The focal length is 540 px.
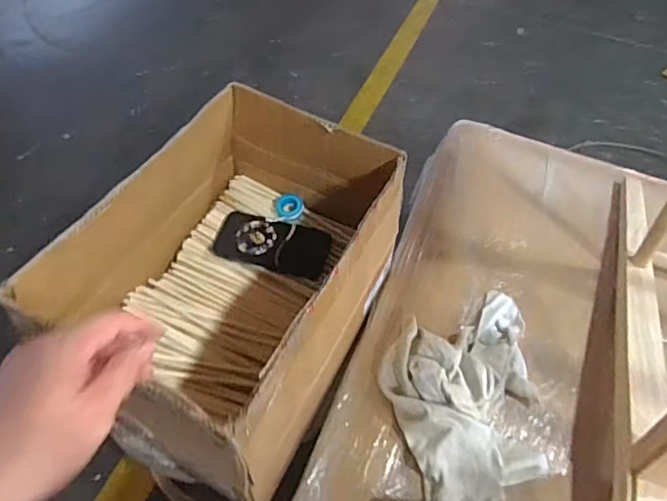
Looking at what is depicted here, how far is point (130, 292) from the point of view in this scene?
777 millimetres

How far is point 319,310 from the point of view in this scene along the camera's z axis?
57.3 centimetres

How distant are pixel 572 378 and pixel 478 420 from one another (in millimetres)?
179

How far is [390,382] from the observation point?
73.5 centimetres

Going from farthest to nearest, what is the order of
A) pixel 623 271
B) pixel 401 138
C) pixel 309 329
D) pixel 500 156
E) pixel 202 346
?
pixel 401 138 > pixel 500 156 > pixel 623 271 > pixel 202 346 > pixel 309 329

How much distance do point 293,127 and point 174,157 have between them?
16.5 centimetres

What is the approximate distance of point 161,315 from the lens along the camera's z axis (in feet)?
2.51

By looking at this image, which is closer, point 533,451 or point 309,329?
point 309,329

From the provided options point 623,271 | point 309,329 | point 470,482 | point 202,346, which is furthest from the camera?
point 623,271

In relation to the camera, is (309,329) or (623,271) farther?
(623,271)

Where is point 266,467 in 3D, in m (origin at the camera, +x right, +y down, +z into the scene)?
(-0.071, 0.226, 0.616)

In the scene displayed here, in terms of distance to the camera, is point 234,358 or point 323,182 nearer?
point 234,358

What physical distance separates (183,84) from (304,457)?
1952 millimetres

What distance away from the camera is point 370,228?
25.35 inches

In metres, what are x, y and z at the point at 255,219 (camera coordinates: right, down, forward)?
(-0.120, -0.054, 0.833)

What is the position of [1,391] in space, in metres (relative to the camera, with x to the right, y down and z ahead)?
(-0.206, 0.084, 0.352)

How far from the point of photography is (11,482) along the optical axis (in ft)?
1.07

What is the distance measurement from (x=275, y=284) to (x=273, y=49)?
2040mm

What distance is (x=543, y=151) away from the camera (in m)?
1.04

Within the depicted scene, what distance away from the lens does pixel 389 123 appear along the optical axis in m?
2.20

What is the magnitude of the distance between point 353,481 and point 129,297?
15.11 inches

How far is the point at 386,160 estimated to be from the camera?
0.68 meters

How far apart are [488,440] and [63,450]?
1.648ft
